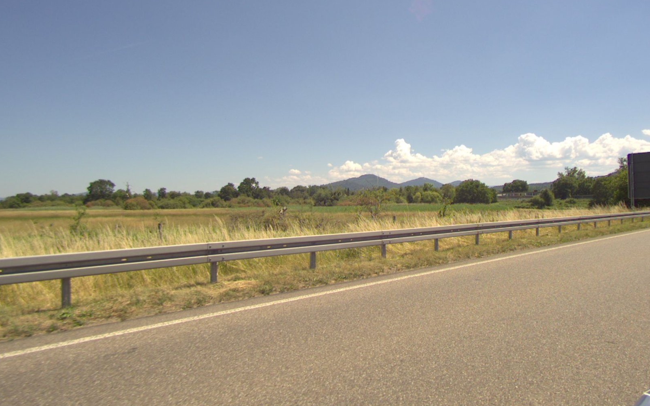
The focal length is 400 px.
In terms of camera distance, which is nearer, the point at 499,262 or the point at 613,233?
the point at 499,262

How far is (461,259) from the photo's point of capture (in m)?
9.41

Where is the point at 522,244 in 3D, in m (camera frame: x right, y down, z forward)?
(5.83, 1.18, 11.72)

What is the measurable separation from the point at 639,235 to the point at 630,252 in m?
5.83

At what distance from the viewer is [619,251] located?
417 inches

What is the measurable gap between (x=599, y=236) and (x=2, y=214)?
273 feet

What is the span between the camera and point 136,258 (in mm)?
5771

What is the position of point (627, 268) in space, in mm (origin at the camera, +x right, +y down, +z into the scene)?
(6302, 1316, 8236)

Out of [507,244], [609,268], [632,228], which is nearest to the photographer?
[609,268]

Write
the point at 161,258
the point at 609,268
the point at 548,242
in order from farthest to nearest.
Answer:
1. the point at 548,242
2. the point at 609,268
3. the point at 161,258

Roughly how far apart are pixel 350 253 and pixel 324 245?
2905 mm

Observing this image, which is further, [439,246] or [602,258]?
[439,246]

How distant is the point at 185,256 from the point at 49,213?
262 ft

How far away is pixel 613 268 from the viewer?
809 cm

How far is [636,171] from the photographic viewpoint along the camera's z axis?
3135 centimetres

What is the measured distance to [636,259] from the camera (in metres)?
9.19

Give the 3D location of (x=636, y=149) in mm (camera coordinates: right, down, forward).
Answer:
(25022, -4120, 31508)

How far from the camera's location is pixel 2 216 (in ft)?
224

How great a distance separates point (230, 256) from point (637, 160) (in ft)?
120

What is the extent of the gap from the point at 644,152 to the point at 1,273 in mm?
39452

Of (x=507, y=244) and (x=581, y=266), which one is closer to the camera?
(x=581, y=266)

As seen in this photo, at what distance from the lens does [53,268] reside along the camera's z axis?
201 inches

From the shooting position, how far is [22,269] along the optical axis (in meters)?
4.95
